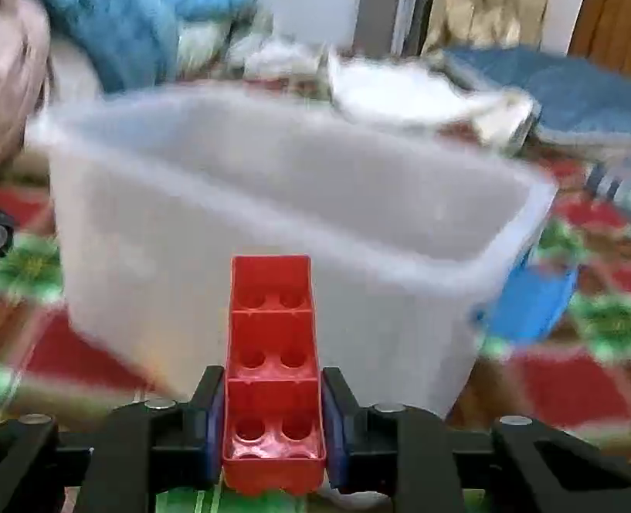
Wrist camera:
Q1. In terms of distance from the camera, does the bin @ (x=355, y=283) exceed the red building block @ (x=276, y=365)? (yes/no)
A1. Yes.

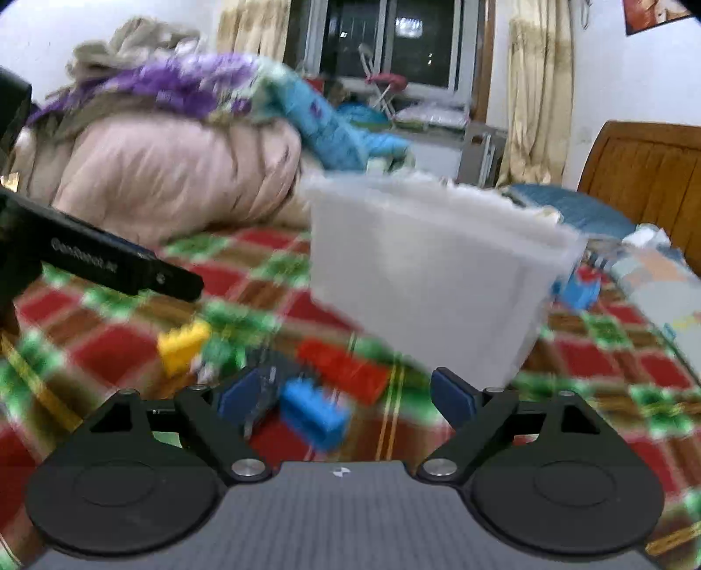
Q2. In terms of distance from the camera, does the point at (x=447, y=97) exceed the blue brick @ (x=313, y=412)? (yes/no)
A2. Yes.

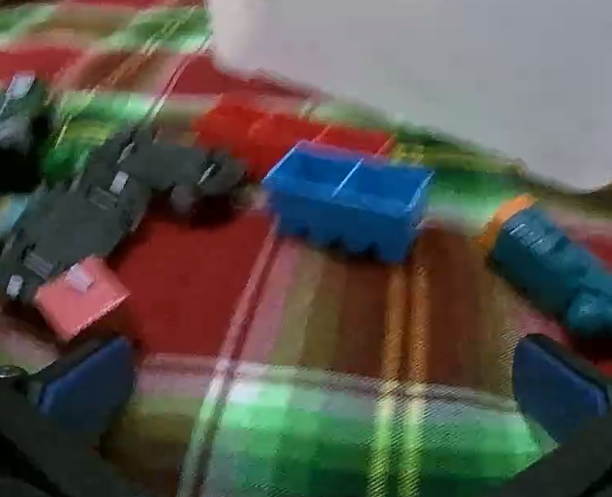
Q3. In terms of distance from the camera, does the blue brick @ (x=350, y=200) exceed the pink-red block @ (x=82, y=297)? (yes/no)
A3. Yes.

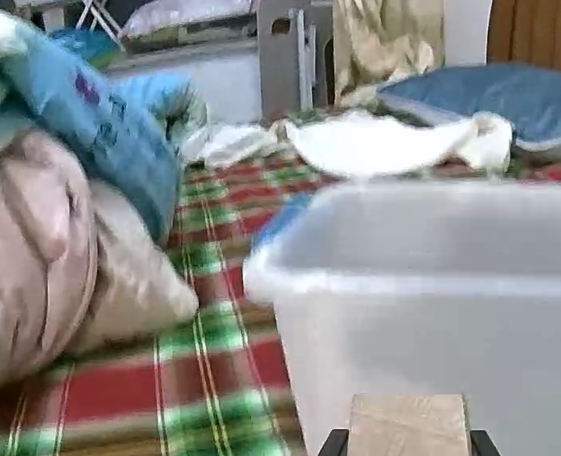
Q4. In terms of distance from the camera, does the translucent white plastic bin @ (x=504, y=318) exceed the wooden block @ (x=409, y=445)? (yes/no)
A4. Yes.

